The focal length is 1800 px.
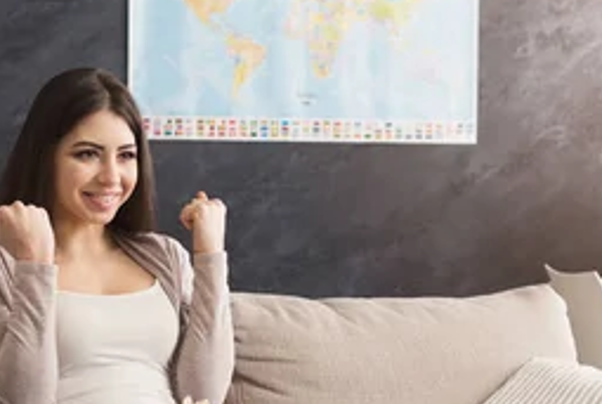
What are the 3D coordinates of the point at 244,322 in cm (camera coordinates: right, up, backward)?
(-10, -22, -328)

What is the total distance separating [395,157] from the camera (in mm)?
4890

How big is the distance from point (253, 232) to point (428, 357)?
147 cm

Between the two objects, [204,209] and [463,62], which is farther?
[463,62]

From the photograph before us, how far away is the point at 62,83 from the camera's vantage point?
3108 mm

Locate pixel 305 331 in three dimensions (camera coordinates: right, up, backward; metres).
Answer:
(0.01, -0.24, -3.30)

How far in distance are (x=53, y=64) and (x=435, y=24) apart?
1.05m

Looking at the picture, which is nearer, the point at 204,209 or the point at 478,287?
the point at 204,209

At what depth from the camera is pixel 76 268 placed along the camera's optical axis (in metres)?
3.08

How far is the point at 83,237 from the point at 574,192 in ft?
7.24

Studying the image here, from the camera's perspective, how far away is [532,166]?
4987mm

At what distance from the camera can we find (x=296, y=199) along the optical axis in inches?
189

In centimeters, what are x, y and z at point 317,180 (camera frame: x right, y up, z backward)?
(4, 6, -482)

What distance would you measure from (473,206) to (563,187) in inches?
10.5

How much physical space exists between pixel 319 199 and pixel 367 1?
0.54m

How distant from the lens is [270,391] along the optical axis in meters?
3.24

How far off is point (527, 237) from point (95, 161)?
7.02 feet

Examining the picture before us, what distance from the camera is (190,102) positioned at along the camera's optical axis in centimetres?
470

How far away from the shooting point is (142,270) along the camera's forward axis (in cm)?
315

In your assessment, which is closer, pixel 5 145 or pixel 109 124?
pixel 109 124

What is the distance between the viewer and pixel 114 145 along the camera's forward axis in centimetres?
308
